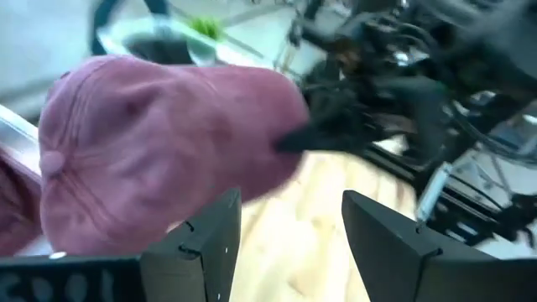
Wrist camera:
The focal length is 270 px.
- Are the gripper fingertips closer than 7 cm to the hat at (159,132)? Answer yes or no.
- no
